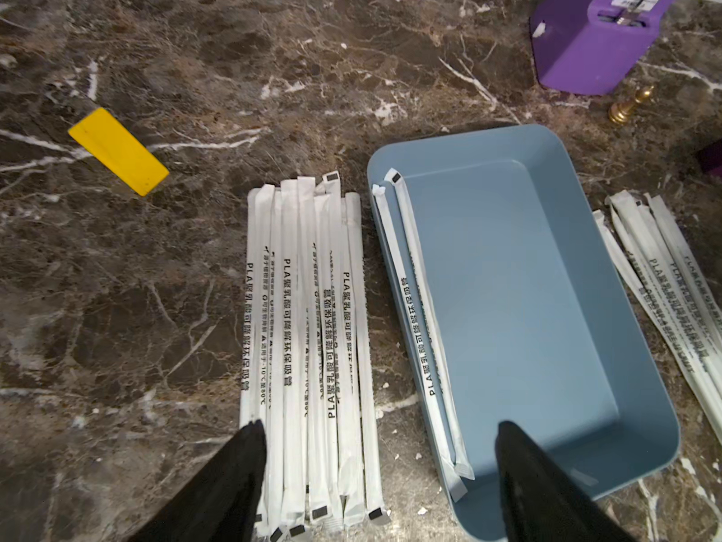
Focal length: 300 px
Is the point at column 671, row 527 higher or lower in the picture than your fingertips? lower
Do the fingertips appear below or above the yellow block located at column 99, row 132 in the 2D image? below
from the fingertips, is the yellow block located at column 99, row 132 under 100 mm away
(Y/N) N
